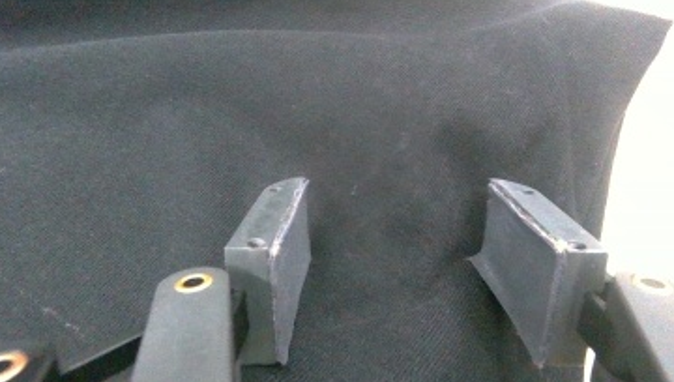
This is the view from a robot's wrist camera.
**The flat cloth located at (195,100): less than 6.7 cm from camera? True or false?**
False

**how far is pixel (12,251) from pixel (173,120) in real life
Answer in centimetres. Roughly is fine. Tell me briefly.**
approx 5 cm

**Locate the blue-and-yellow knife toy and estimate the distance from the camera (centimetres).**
I don't see a blue-and-yellow knife toy.

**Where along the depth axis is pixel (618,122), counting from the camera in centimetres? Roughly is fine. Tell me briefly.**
About 14 cm.

